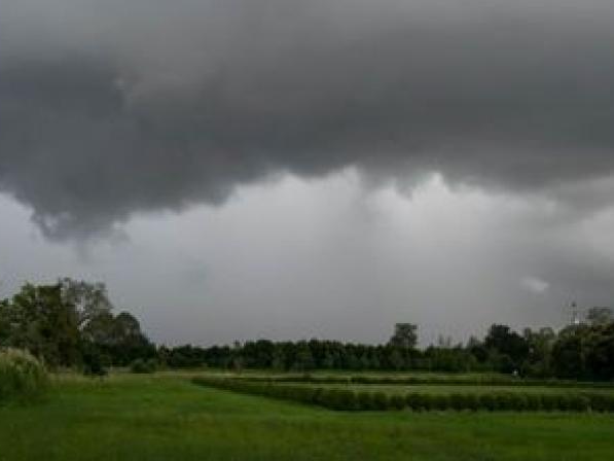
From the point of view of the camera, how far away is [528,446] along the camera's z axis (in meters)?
26.6

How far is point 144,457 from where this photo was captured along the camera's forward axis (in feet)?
65.4

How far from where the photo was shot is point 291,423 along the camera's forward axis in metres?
33.6

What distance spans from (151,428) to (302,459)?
30.1 ft

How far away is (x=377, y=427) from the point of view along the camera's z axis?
3240cm

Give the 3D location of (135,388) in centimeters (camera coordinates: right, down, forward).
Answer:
(-1032, 948, 6561)

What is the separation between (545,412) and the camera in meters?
51.9

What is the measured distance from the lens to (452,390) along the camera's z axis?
238ft

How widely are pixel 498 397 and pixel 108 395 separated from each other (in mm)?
19537

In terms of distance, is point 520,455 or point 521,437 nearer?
point 520,455

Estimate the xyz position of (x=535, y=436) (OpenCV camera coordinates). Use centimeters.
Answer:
(640, 578, 3039)

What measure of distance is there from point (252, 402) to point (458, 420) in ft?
57.7

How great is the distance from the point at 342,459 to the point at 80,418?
14204 mm

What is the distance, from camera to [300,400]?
60.6 metres

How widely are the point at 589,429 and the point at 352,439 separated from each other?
11.5 meters

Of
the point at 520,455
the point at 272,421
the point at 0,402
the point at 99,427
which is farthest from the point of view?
the point at 0,402

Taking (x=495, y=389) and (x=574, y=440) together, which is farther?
(x=495, y=389)

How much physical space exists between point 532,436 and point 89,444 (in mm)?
13073

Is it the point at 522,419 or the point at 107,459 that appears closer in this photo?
the point at 107,459

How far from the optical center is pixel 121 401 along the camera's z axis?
154 feet

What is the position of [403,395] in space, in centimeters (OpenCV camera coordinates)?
(490, 837, 5510)

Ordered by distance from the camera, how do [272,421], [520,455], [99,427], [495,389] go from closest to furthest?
[520,455]
[99,427]
[272,421]
[495,389]

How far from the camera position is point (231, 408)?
4602cm
